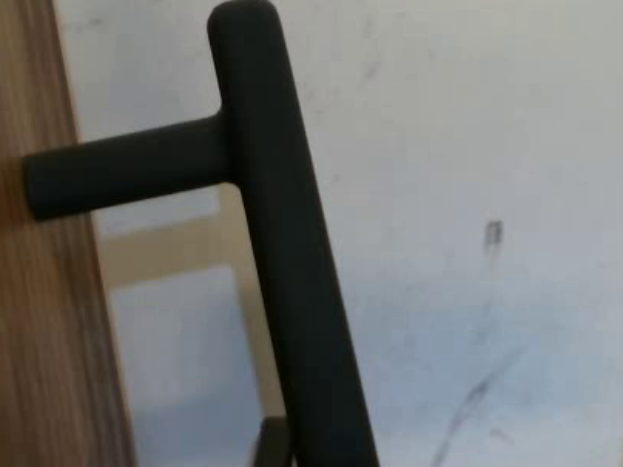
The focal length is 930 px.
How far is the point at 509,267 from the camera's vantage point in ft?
0.804

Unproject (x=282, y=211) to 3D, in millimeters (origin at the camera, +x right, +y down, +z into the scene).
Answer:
(-5, -4, 168)

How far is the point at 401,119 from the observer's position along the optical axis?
25.6 centimetres

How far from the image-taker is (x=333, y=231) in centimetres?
25.0

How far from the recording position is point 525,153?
252 mm

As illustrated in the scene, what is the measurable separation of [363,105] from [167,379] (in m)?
0.091

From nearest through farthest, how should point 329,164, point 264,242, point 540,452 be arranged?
1. point 264,242
2. point 540,452
3. point 329,164

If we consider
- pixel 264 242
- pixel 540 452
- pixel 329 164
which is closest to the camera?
pixel 264 242

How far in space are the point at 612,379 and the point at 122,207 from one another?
137 mm

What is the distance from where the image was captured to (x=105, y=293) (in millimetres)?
248

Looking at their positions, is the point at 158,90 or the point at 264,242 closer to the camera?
the point at 264,242

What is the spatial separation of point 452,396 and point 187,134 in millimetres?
103

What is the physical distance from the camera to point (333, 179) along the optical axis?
0.830ft

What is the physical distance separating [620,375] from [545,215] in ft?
0.151

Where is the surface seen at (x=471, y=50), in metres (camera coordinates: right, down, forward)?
(0.044, -0.051, 0.260)

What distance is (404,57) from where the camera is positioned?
0.854 feet

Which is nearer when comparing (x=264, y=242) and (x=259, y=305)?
(x=264, y=242)

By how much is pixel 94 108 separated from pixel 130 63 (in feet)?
0.052

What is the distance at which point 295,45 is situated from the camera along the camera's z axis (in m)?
0.263

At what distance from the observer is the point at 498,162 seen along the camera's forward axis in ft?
0.827

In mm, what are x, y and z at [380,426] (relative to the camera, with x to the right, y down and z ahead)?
(18, 50, 237)

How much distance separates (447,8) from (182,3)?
7.4 centimetres

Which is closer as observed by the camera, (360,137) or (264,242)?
(264,242)
